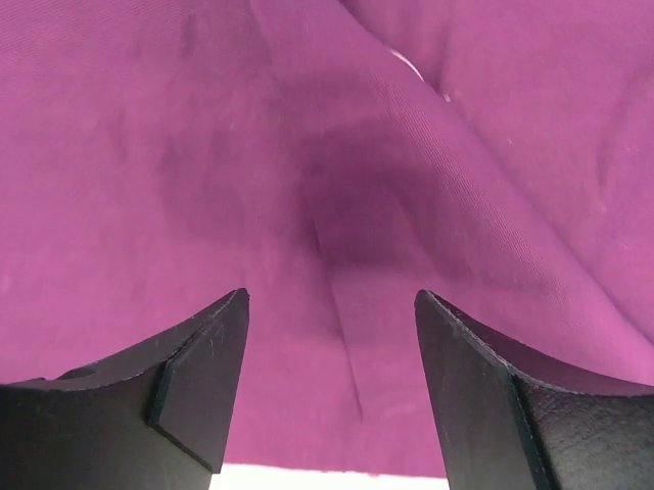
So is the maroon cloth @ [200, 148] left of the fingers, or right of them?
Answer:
Left.
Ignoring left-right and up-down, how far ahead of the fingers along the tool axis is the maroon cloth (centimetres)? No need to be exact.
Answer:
6 cm.
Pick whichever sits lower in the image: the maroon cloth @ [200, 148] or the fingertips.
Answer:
The fingertips.
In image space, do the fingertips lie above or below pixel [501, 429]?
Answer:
Above.
